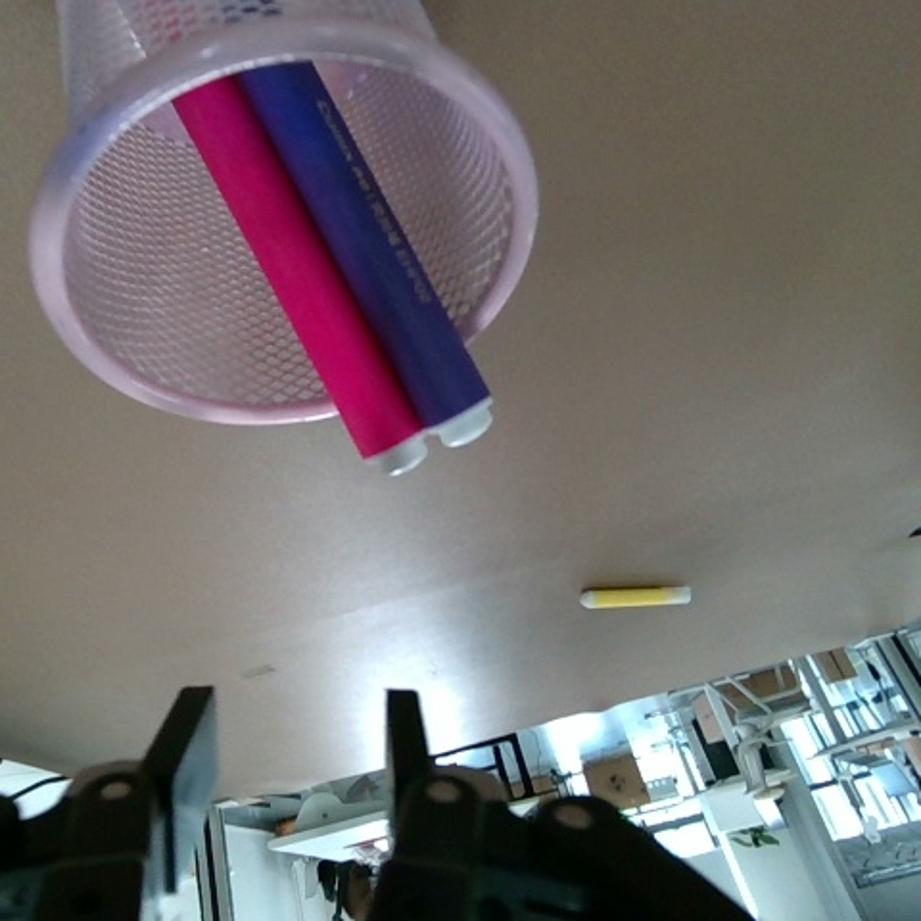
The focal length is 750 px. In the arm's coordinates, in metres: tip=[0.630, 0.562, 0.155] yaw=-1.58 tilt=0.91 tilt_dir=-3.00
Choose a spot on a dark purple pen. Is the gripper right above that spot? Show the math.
Dark purple pen: at (377, 242)
Spot straight below the gripper: (225, 244)
Gap right in the picture ~ 0.029 m
Gap up in the picture ~ 0.074 m
Picture right, in the arm's axes = (cos(yaw), sin(yaw)) = (cos(-1.58), sin(-1.58)) = (-0.009, -1.000)
Picture up, in the arm's axes = (-sin(yaw), cos(yaw)) = (1.000, -0.009)
Move = gap right * picture right + gap up * picture up = 0.029 * (-0.009, -1.000) + 0.074 * (1.000, -0.009) = (0.074, -0.030) m
Target = tip + move = (0.630, 0.562) + (0.074, -0.030) = (0.704, 0.532) m
Distance to move = sqrt(0.074**2 + (-0.030)**2) = 0.080 m
Lined up (within 0.02 m)? 0.080 >= 0.02, so no
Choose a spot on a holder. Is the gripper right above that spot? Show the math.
Holder: at (100, 315)
Spot straight below the gripper: (225, 244)
Gap right in the picture ~ -0.026 m
Gap up in the picture ~ 0.063 m (as if seen from straight overhead; perspective puts the point's pixel below the landing spot)
Picture right, in the arm's axes = (cos(yaw), sin(yaw)) = (cos(-1.58), sin(-1.58)) = (-0.009, -1.000)
Picture up, in the arm's axes = (-sin(yaw), cos(yaw)) = (1.000, -0.009)
Move = gap right * picture right + gap up * picture up = -0.026 * (-0.009, -1.000) + 0.063 * (1.000, -0.009) = (0.063, 0.025) m
Target = tip + move = (0.630, 0.562) + (0.063, 0.025) = (0.693, 0.587) m
Distance to move = sqrt(0.063**2 + 0.025**2) = 0.068 m
Lined up (within 0.02 m)? 0.068 >= 0.02, so no
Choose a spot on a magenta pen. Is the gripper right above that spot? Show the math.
Magenta pen: at (300, 271)
Spot straight below the gripper: (225, 244)
Gap right in the picture ~ 0.014 m
Gap up in the picture ~ 0.071 m (as if seen from straight overhead; perspective puts the point's pixel below the landing spot)
Picture right, in the arm's axes = (cos(yaw), sin(yaw)) = (cos(-1.58), sin(-1.58)) = (-0.009, -1.000)
Picture up, in the arm's axes = (-sin(yaw), cos(yaw)) = (1.000, -0.009)
Move = gap right * picture right + gap up * picture up = 0.014 * (-0.009, -1.000) + 0.071 * (1.000, -0.009) = (0.071, -0.015) m
Target = tip + move = (0.630, 0.562) + (0.071, -0.015) = (0.701, 0.547) m
Distance to move = sqrt(0.071**2 + (-0.015)**2) = 0.073 m
Lined up (within 0.02 m)? 0.073 >= 0.02, so no
